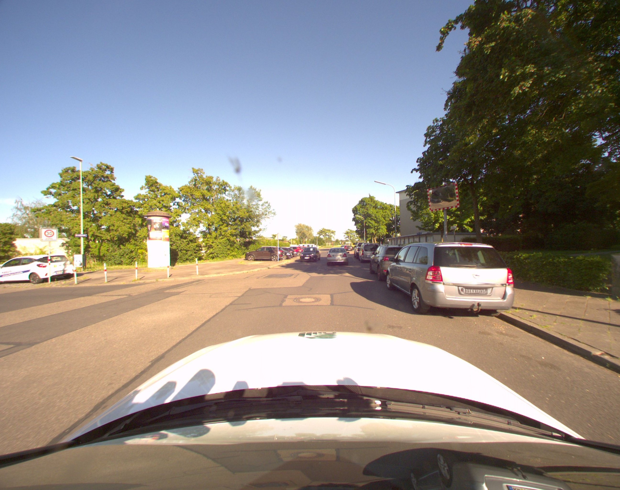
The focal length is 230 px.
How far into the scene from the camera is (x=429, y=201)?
9291 millimetres

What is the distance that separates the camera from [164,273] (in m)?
14.9

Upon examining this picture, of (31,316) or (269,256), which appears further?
(269,256)

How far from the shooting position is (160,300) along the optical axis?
7298mm

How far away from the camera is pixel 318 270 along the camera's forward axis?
1446 centimetres

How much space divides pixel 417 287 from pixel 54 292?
13.7m

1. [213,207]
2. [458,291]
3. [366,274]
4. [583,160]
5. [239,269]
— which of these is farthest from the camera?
[213,207]

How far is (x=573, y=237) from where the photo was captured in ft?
91.2

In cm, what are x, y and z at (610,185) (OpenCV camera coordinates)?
(1541, -298, 1206)

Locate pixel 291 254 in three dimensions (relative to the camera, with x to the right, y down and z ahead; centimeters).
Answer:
(-282, 139, 2889)

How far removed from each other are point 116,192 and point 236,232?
11816 millimetres

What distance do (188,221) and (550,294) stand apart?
26.9 m

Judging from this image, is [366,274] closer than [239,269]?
Yes

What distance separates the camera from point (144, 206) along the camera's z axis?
21.9m

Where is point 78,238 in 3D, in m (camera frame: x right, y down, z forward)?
(-20.20, -0.42, 19.86)

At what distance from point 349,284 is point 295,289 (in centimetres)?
212

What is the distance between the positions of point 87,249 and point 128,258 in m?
3.28

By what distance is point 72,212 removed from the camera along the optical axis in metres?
21.4

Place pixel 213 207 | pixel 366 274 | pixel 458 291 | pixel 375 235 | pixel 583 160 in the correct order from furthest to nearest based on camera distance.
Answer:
pixel 375 235, pixel 213 207, pixel 366 274, pixel 583 160, pixel 458 291

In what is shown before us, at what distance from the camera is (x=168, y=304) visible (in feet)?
21.6

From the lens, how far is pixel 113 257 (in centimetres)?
2039

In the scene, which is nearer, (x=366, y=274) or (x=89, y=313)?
(x=89, y=313)

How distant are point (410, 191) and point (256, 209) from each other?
2326cm
